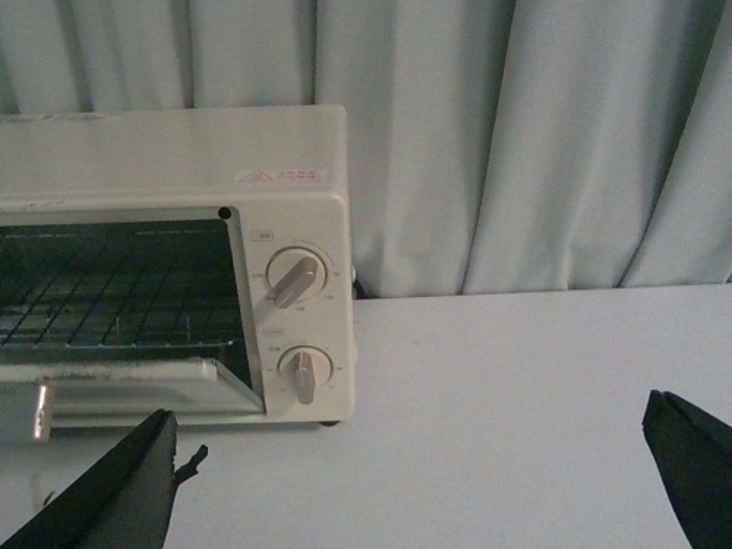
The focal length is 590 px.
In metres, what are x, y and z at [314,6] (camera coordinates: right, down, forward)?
(-0.041, -0.211, 0.459)

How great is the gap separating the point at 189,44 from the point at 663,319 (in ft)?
1.648

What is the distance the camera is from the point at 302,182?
1.120 feet

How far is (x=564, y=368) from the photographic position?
20.20 inches

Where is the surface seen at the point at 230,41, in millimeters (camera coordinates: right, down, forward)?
(-108, -186, 463)

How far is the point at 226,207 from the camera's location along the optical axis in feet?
1.082

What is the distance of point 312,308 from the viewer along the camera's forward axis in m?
0.363

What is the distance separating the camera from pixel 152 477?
0.284ft

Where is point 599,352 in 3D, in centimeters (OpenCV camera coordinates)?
(21.0, 7.0, 53.3)

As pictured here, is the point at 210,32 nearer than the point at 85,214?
No

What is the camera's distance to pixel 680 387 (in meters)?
0.494

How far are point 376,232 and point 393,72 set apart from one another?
0.478ft

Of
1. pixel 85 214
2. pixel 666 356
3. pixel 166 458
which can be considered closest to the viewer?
pixel 166 458

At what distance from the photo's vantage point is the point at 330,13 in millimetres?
447

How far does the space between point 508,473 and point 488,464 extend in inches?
0.60

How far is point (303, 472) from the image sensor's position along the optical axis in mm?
413

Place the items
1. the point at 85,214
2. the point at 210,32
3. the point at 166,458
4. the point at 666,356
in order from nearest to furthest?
the point at 166,458, the point at 85,214, the point at 210,32, the point at 666,356

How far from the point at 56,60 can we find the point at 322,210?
306mm

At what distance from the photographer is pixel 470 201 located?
1.811 ft

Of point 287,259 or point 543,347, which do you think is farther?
point 543,347

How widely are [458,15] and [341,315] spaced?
264 mm

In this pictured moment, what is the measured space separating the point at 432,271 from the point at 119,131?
1.034 ft

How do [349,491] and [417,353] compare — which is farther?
[417,353]
